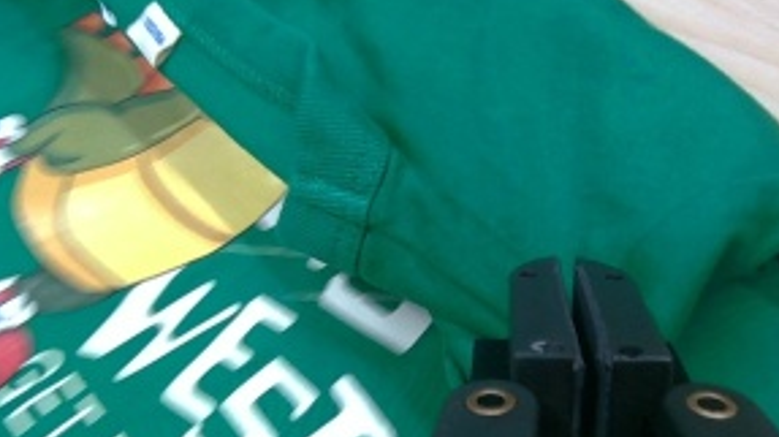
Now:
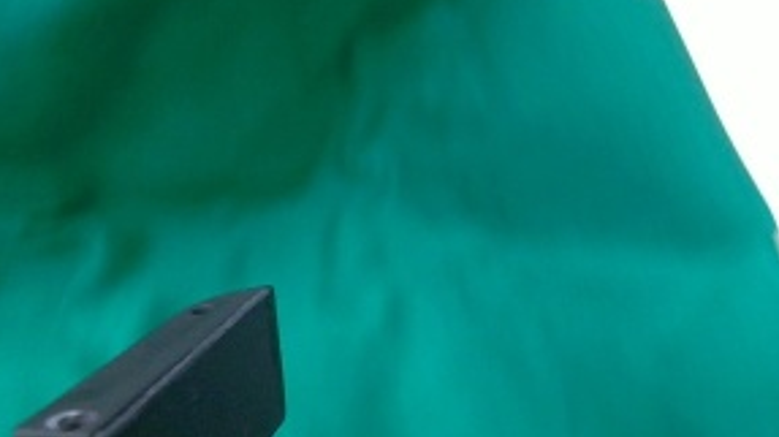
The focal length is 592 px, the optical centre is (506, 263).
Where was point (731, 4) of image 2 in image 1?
out of view
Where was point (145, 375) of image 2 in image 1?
on the gripper
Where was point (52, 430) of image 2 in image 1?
on the gripper
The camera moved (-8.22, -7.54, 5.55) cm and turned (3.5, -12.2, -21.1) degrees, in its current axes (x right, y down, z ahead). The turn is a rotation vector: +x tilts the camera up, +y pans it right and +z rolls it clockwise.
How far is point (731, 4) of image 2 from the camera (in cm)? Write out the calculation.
Same point in image 1: out of view, so can't triangulate
Depth ≈ 21.3 cm
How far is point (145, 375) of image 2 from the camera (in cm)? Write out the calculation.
Same point in image 1: it moves with the camera, so can't triangulate
Depth ≈ 5.8 cm
